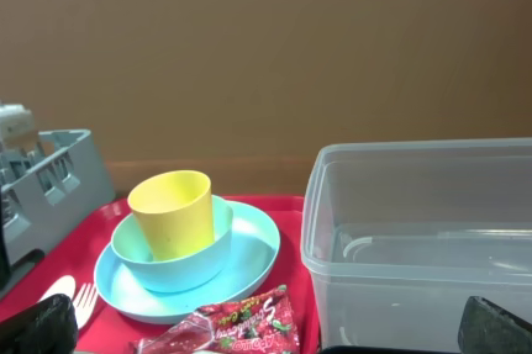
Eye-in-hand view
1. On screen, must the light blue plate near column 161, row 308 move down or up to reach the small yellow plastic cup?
Up.
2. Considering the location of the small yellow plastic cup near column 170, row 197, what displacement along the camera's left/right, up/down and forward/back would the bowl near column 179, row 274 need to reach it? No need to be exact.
Left by 15 mm, then up by 64 mm, then forward by 30 mm.
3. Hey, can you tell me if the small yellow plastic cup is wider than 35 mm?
Yes.
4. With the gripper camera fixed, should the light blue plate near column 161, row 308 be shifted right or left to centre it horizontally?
Right.
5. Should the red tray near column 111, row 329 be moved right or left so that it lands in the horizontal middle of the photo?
Right.
